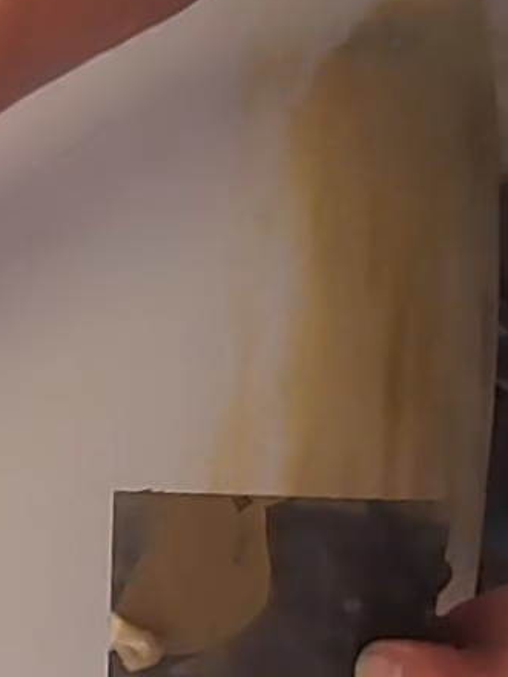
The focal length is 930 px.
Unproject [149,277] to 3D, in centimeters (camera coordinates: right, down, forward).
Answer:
(-5.6, -3.3, 50.6)

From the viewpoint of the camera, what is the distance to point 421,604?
0.370 m

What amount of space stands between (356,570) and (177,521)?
0.256ft

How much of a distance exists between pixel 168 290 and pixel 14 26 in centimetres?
16.7

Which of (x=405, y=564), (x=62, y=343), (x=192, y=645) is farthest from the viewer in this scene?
(x=62, y=343)

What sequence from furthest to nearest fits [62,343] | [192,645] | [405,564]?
[62,343]
[405,564]
[192,645]

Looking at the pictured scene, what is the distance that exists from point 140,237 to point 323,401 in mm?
131

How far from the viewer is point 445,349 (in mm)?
530

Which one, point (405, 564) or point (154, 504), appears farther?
point (405, 564)

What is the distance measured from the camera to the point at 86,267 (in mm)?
497

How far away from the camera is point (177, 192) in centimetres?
51.3

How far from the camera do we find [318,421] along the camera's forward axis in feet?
1.589

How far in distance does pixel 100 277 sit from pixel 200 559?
0.713ft

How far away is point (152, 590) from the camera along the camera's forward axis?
0.309 metres

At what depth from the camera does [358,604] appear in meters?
0.352

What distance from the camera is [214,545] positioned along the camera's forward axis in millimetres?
325

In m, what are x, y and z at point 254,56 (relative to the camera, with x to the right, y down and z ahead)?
(0.000, -0.167, 0.540)

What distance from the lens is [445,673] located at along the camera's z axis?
1.063 ft

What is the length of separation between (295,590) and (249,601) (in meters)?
0.019

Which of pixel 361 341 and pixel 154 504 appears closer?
pixel 154 504

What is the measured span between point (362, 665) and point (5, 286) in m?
0.260

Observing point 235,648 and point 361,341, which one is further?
point 361,341

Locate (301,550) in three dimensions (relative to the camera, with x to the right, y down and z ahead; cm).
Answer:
(1.7, 7.5, 34.3)
